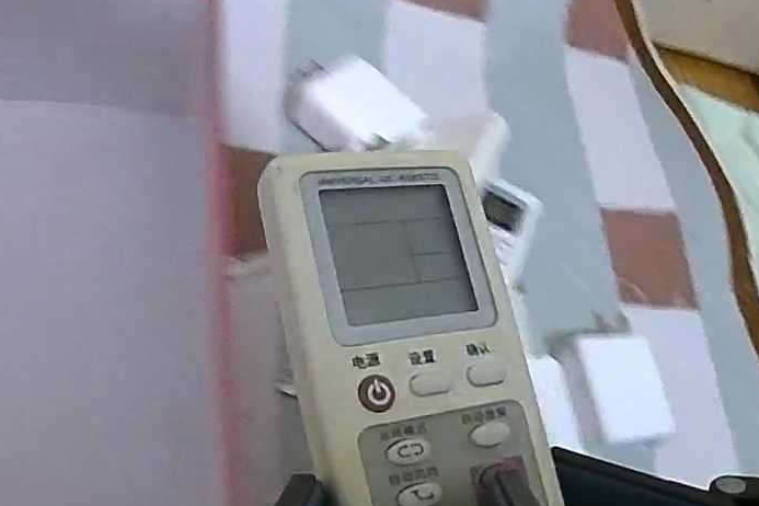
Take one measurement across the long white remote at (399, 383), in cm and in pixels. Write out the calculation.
Actual size ≈ 4.7 cm
Endpoints: (300, 409), (522, 353)
Size in pixels = √((522 - 300)² + (409 - 353)²) = 229 px
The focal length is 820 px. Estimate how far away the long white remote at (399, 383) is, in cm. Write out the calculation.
Distance = focal length × actual size / size in pixels = 820 × 4.7 / 229 = 16.8 cm
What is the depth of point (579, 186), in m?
0.500
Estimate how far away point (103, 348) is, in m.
0.332
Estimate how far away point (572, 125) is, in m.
0.526
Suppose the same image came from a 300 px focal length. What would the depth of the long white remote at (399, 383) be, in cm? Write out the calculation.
Distance = focal length × actual size / size in pixels = 300 × 4.7 / 229 = 6.2 cm
